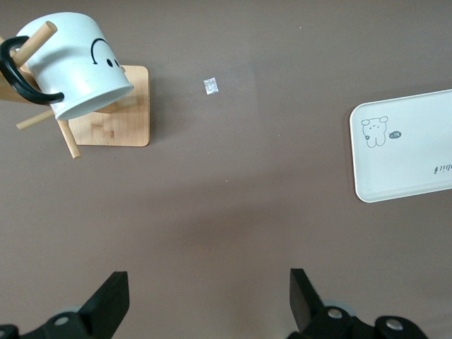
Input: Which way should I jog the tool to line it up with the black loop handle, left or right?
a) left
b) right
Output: a)
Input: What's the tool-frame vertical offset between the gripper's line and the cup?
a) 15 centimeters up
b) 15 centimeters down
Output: a)
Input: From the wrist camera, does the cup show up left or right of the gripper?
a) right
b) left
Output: b)
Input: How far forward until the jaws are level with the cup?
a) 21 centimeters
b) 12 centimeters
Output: b)
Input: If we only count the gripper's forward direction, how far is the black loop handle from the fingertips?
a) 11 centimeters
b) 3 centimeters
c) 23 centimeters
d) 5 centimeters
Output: a)
